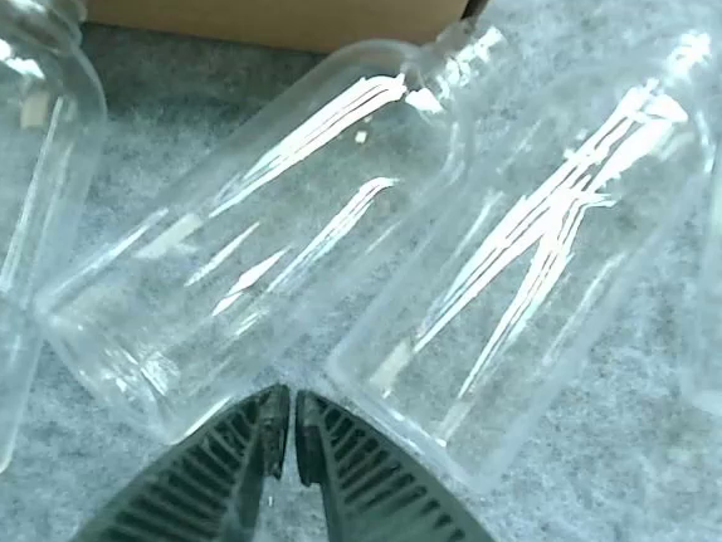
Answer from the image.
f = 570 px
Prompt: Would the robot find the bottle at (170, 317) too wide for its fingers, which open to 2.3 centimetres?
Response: yep

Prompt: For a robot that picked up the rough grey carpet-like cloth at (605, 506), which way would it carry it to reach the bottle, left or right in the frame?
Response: left

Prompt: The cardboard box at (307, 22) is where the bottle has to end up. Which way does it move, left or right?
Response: right

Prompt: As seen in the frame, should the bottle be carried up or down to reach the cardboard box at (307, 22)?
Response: up

